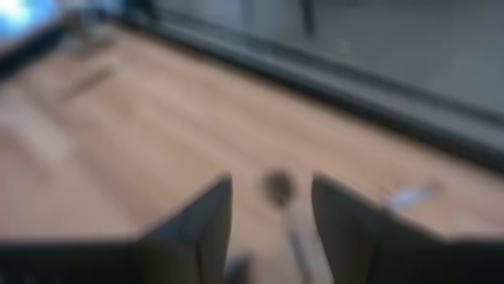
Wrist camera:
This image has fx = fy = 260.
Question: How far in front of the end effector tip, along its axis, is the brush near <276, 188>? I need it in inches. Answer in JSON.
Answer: {"answer_in": 6.8}

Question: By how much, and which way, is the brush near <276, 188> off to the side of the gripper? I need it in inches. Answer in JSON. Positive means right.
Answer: {"right_in": 0.8}

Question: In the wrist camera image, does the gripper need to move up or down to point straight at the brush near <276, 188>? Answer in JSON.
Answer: {"answer": "down"}

